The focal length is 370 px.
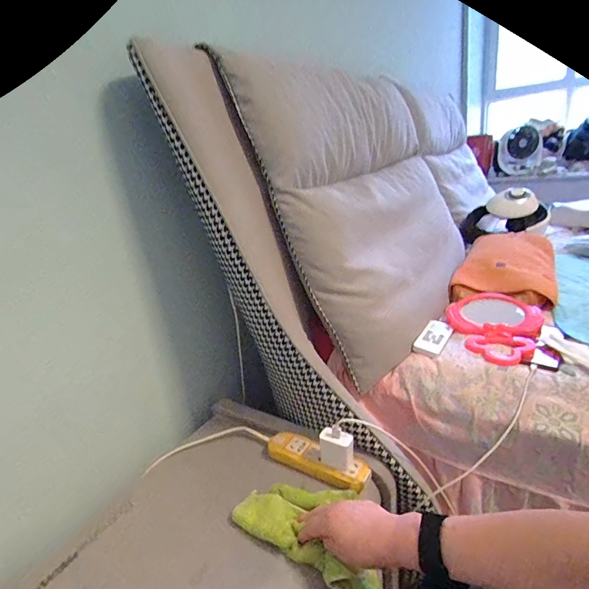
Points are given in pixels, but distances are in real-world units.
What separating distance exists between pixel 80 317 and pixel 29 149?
0.288m

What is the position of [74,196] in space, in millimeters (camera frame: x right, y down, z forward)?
(-363, -162, 619)

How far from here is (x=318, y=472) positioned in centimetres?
61.0

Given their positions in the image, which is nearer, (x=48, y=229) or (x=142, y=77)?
(x=142, y=77)

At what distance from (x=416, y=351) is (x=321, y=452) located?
11.61 inches

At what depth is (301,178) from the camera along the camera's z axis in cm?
72.4

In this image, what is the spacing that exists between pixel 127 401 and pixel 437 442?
0.603 meters

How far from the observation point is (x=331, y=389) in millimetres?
635

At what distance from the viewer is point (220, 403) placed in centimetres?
80.0

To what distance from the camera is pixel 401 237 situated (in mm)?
943

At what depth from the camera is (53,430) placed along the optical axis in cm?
68.9

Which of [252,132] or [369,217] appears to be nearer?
[252,132]

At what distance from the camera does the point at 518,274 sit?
3.302 feet

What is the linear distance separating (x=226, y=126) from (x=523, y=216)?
1.227 metres

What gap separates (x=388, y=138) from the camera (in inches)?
40.95

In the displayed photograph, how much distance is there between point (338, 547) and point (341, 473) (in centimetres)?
14.9

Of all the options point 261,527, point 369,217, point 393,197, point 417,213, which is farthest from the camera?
point 417,213

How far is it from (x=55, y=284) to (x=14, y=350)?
0.136m

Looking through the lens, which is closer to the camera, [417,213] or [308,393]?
[308,393]

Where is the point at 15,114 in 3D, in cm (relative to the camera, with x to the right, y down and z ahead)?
(-41.5, -26.8, 55.7)

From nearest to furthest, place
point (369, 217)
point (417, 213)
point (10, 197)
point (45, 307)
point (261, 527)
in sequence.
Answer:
1. point (261, 527)
2. point (10, 197)
3. point (45, 307)
4. point (369, 217)
5. point (417, 213)

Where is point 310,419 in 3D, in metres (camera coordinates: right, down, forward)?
(0.030, 0.233, 0.698)

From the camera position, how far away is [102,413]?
72.2 cm
